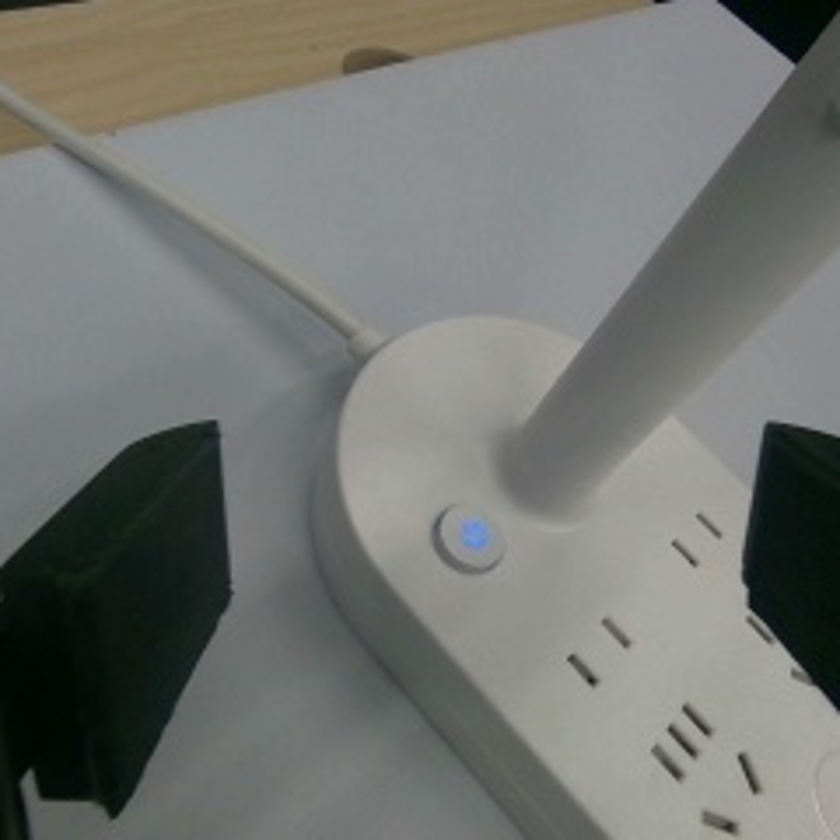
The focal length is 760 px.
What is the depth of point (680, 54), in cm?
41.0
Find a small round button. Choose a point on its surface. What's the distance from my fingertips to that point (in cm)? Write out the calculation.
Where the fingertips would meet: pixel (484, 471), depth: about 11.4 cm
Small round button: pixel (467, 533), depth: about 16.5 cm
Forward = object depth - fingertip depth = 16.5 - 11.4 = 5.1 cm
Right of the fingertips: about 0.1 cm
Down from the fingertips: about 1.7 cm
Total distance = sqrt(forward^2 + right^2 + down^2) = sqrt(5.1^2 + 0.1^2 + 1.7^2) = 5.4 cm
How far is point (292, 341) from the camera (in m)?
0.221
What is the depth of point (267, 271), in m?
0.215
